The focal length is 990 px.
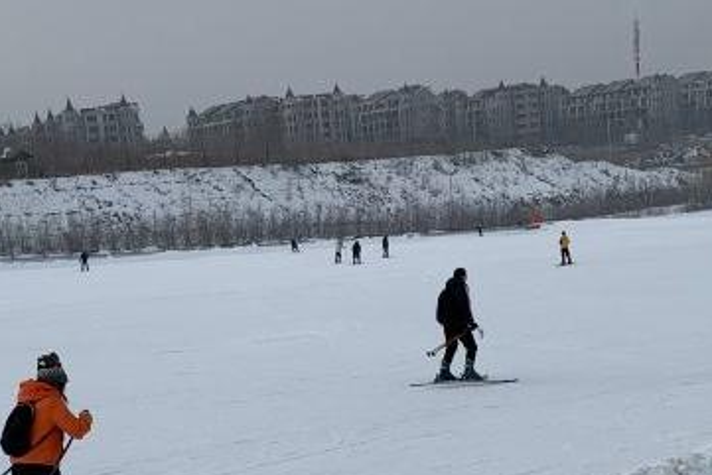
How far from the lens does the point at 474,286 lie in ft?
98.8

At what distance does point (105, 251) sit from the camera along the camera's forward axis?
252ft

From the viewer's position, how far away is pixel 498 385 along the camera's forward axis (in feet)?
45.4

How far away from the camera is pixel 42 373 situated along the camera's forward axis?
6463 mm

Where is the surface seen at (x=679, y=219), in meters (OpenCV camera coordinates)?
(25.44, -1.34, 80.71)

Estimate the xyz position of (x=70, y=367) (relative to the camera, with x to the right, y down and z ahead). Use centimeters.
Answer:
(-509, 231, 1733)

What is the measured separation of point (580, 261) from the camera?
3968cm

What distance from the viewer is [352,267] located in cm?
4339

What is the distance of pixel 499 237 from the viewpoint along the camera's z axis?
7065 cm

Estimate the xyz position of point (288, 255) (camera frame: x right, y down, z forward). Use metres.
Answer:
(-4.13, 1.10, 61.03)

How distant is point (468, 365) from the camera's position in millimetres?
14046

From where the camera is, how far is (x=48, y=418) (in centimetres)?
633
